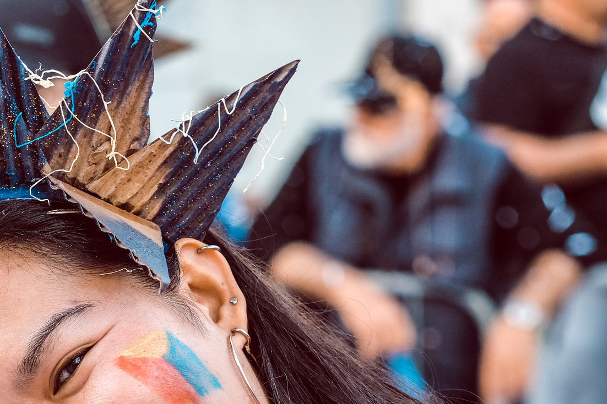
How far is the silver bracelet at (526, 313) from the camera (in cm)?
715.0
